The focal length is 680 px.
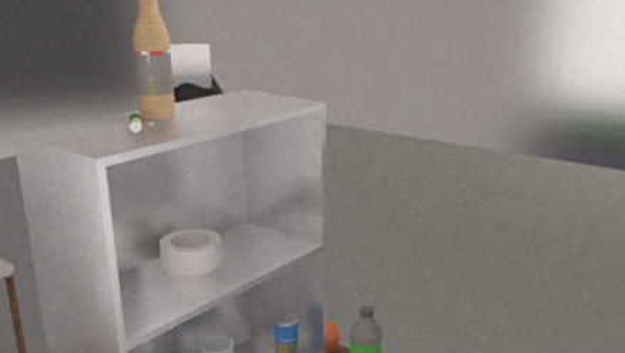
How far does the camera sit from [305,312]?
147.7 centimetres

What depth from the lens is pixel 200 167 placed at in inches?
54.78

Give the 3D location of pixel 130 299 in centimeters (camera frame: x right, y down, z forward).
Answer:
(-31.5, 21.4, 118.3)

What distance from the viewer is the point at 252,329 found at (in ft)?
5.276

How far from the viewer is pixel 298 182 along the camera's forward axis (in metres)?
1.397

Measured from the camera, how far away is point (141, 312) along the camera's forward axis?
1.138 metres

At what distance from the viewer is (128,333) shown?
3.520ft

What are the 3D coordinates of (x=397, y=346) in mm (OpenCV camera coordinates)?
(361, 721, 2839)

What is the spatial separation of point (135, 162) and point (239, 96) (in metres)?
0.255

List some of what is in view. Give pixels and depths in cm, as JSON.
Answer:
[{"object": "bottle", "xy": [153, 56], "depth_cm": 115.4}]

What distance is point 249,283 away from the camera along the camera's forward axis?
4.075ft

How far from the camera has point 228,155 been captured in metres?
1.448

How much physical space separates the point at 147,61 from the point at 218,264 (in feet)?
1.312
